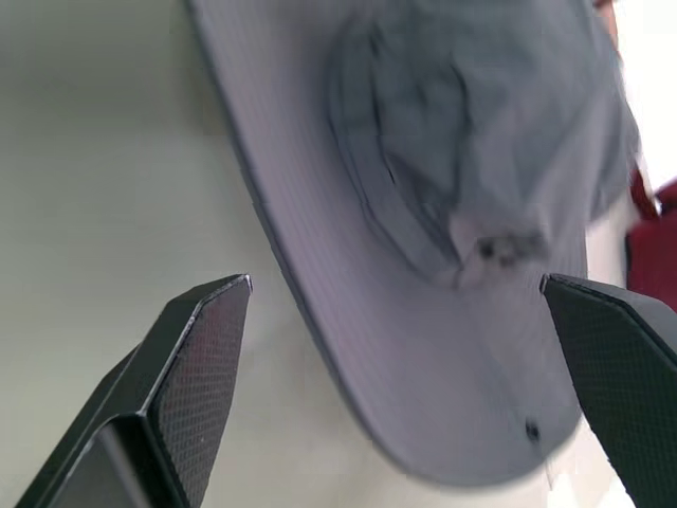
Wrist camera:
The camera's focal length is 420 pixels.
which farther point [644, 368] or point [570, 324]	Point [570, 324].
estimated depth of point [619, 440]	7 centimeters.
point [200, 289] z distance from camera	8 centimeters.
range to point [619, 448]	7 centimeters.
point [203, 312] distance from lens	7 centimeters.
